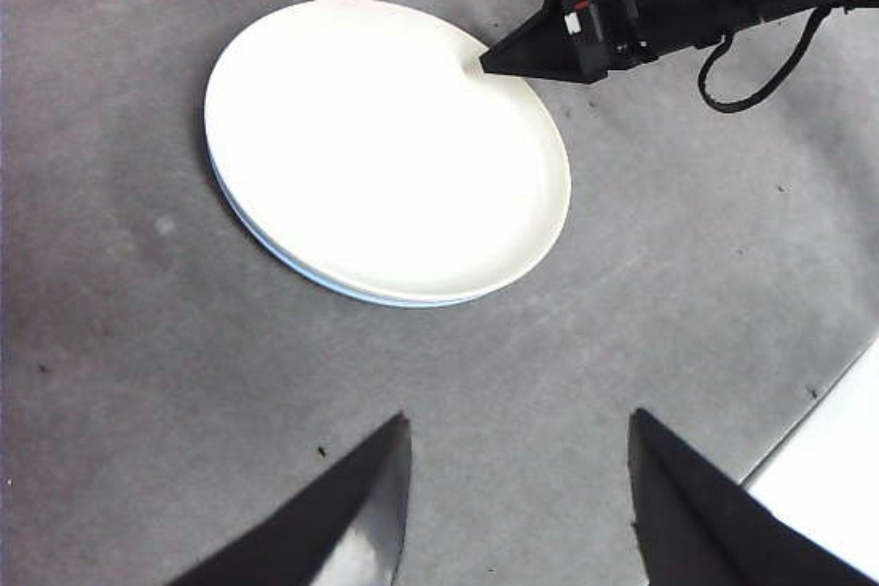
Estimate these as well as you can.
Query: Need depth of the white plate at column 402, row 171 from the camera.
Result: 16.4 in
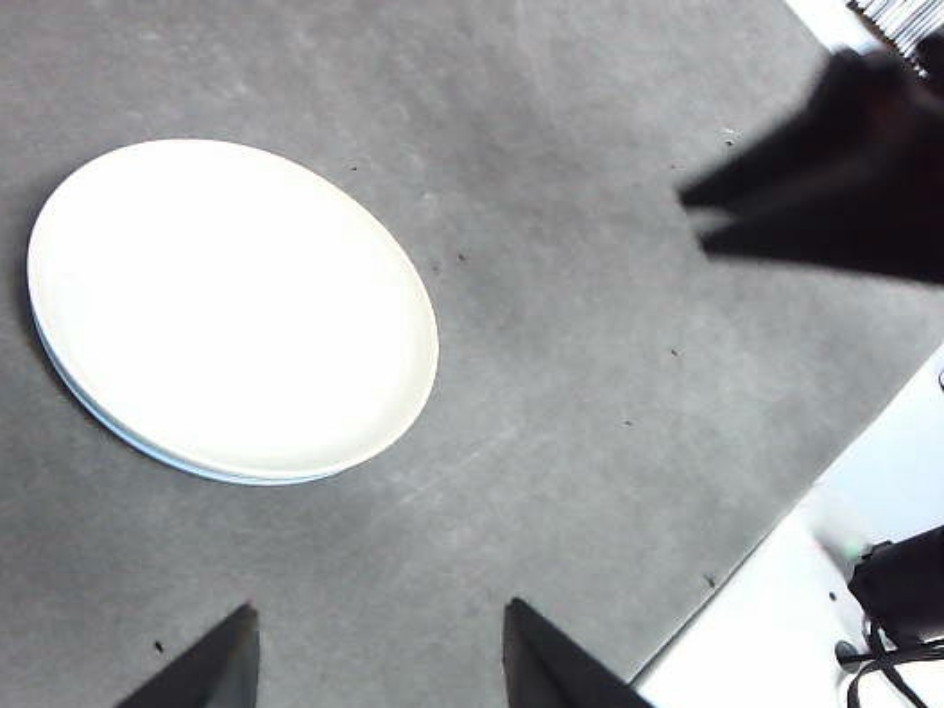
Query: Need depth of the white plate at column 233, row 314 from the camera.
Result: 16.7 in
